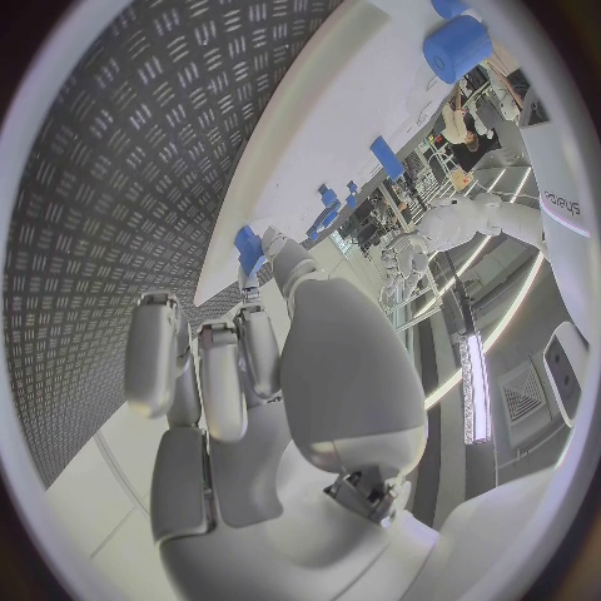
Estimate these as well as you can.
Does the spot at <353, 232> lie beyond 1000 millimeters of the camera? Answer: Yes.
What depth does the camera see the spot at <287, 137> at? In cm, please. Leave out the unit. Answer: 6.2
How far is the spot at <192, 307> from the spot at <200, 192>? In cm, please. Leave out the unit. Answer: 13.2
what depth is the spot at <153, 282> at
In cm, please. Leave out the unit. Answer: 8.9
